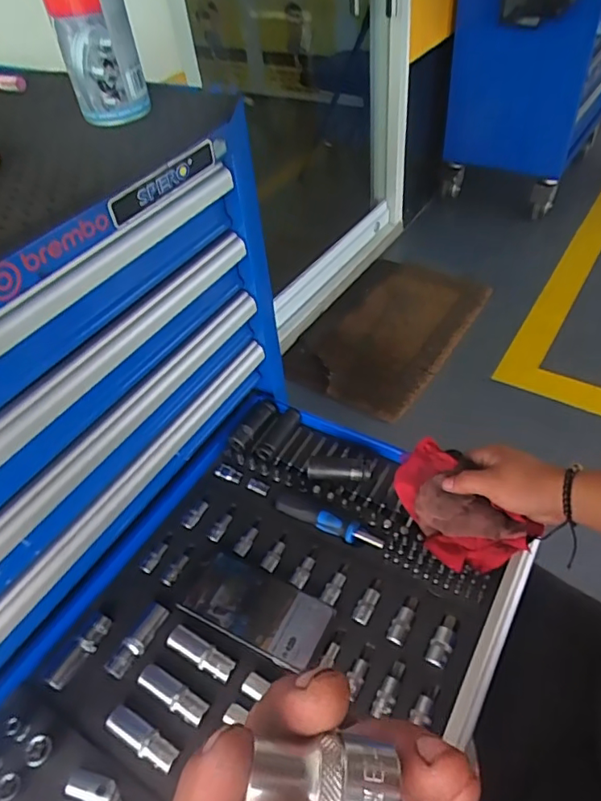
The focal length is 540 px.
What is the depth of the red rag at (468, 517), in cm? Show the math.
Opposite edges: (401, 463), (510, 559)
Physical size across the line of sight ≈ 15.5 cm
Size in pixels = sqrt((510 - 401)^2 + (559 - 463)^2) = 145 px
Depth = focal length * physical size / size in pixels = 540 * 15.5 / 145 = 57.7 cm
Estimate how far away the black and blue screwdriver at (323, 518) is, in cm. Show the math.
Opposite edges: (277, 498), (382, 549)
Physical size across the line of sight ≈ 13.8 cm
Size in pixels = sqrt((382 - 277)^2 + (549 - 498)^2) = 117 px
Depth = focal length * physical size / size in pixels = 540 * 13.8 / 117 = 63.7 cm
